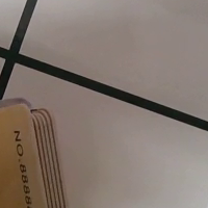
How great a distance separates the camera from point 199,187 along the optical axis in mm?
175

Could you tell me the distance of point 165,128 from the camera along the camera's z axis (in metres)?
0.173

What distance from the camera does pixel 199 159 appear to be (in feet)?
0.574

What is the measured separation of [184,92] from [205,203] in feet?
0.156

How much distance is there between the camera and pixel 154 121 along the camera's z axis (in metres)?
0.172

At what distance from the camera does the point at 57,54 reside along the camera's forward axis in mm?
166

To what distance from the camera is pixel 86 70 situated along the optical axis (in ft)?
0.551

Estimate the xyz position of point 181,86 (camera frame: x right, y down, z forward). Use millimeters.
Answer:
(32, -7, 174)

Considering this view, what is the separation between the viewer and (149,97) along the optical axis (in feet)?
0.564

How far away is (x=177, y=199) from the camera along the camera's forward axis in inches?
6.82

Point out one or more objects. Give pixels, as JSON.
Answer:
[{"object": "tan-orange credit cards", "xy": [2, 184]}]

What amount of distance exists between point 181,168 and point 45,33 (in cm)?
7.9

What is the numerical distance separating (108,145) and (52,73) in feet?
0.122

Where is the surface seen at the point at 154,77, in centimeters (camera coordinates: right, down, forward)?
(2.1, -1.1, 17.2)

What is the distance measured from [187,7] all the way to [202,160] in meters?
0.064
